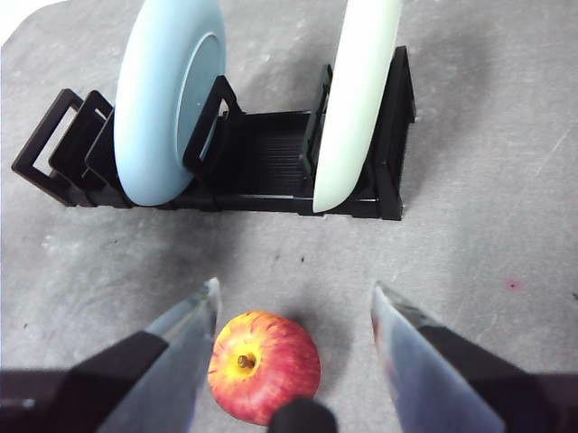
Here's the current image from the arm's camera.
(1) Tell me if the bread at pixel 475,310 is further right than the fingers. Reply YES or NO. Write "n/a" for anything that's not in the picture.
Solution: n/a
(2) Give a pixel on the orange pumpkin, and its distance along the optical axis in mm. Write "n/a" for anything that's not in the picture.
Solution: n/a
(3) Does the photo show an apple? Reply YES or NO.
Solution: YES.
